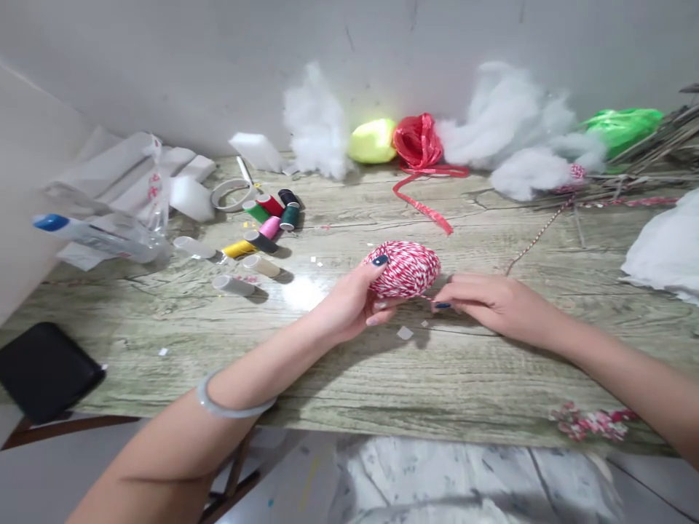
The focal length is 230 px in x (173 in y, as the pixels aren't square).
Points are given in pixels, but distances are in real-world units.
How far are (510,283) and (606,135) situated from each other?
0.363m

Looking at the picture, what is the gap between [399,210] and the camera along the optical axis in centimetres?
35.9

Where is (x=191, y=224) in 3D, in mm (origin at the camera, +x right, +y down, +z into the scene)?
(-275, -89, 445)

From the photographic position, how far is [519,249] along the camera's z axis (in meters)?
0.279

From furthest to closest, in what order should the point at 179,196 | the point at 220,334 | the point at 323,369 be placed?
the point at 179,196 → the point at 220,334 → the point at 323,369

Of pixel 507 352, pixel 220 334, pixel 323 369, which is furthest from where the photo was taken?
pixel 220 334

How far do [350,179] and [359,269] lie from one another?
1.004ft

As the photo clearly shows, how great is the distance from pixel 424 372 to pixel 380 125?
484 millimetres

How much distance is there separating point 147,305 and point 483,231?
1.655ft

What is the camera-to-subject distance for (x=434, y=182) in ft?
1.232

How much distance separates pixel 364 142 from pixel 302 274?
0.313 metres

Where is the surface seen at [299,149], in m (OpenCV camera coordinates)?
(-0.087, -0.265, 0.421)

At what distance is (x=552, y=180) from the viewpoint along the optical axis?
26.0cm

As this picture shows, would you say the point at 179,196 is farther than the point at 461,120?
Yes

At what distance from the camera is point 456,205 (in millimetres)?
340

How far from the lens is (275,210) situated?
1.256ft

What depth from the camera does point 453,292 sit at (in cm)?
19.6

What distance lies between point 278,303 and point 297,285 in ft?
0.124

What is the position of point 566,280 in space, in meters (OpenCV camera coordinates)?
(0.263, 0.030, 0.245)

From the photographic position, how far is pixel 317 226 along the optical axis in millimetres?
377

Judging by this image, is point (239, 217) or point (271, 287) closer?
point (271, 287)

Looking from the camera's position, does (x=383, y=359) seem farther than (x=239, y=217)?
No

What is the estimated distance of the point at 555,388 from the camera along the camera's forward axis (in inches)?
7.85
